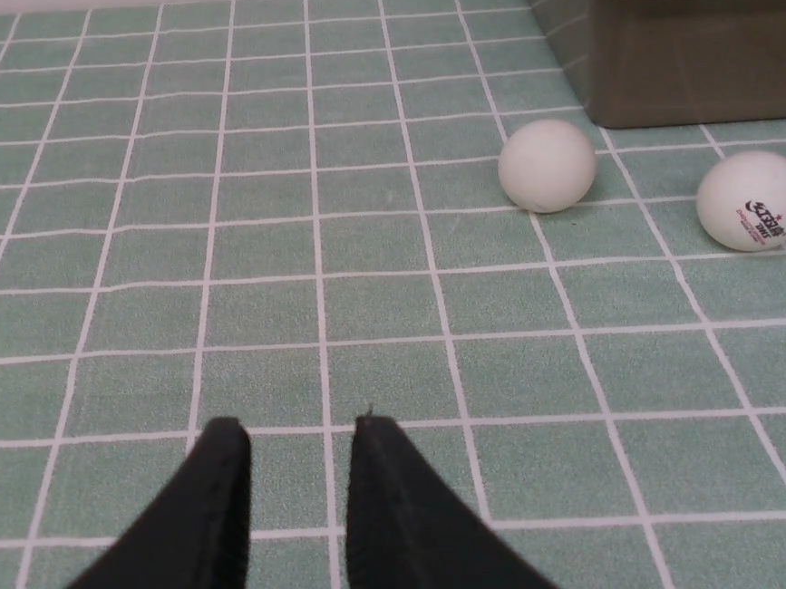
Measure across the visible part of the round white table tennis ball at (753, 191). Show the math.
Real size ~ 4.0 cm
Opposite edges: (753, 150), (753, 251)
Size in the image = 251 - 150 = 101 px
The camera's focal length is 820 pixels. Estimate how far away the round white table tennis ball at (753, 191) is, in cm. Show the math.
Distance from the camera = focal length * real size / size in the image = 820 * 4.0 / 101 = 32.5 cm
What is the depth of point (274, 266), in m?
0.353
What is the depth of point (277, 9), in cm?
53.9
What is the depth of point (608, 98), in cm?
39.2
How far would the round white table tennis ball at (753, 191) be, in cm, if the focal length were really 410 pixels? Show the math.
Distance from the camera = focal length * real size / size in the image = 410 * 4.0 / 101 = 16.2 cm
